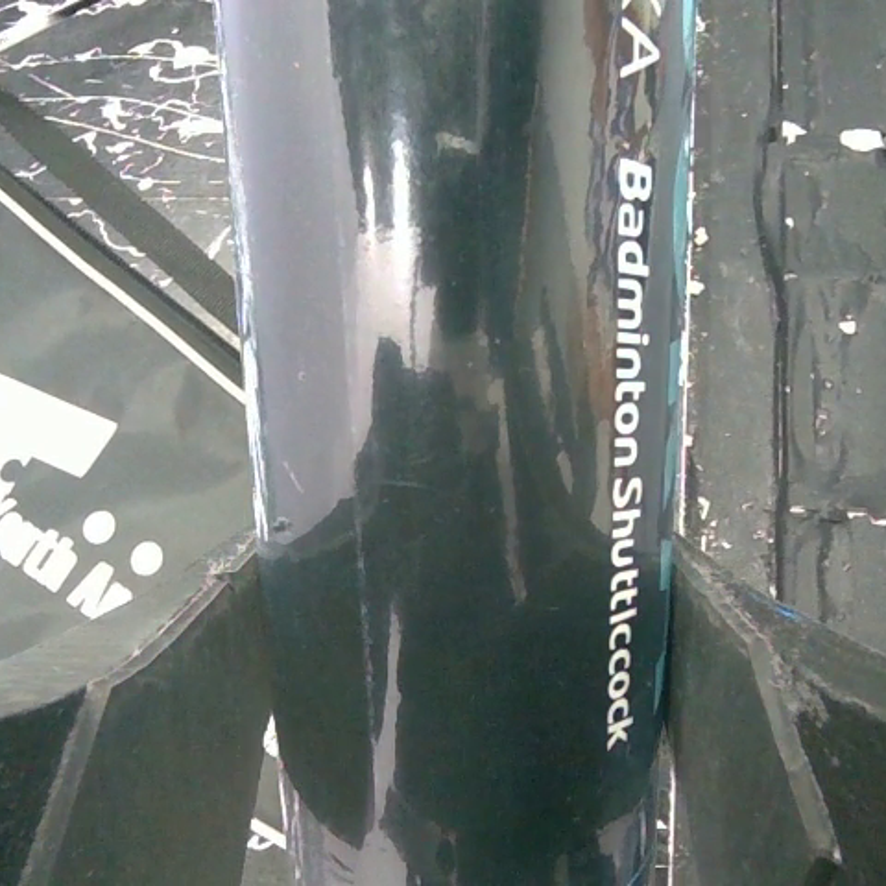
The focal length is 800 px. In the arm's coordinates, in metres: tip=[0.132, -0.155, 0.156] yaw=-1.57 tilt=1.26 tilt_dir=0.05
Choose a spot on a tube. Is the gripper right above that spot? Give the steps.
Tube: pixel (451, 370)
Spot straight below the gripper: (468, 545)
Offset right in the picture ≈ 0.008 m (as if seen from straight overhead; perspective puts the point's pixel left of the landing spot)
Offset up in the picture ≈ 0.004 m
Picture right, in the arm's axes = (cos(yaw), sin(yaw)) = (cos(-1.57), sin(-1.57)) = (0.001, -1.000)
Picture up, in the arm's axes = (-sin(yaw), cos(yaw)) = (1.000, 0.001)
Move = offset right × picture right + offset up × picture up = 0.008 × (0.001, -1.000) + 0.004 × (1.000, 0.001) = (0.004, -0.008) m
New position = tip + move = (0.132, -0.155) + (0.004, -0.008) = (0.136, -0.163) m
Length of the move = √(0.004² + (-0.008)²) = 0.009 m
Lined up (within 0.02 m)? 0.009 < 0.02, so yes
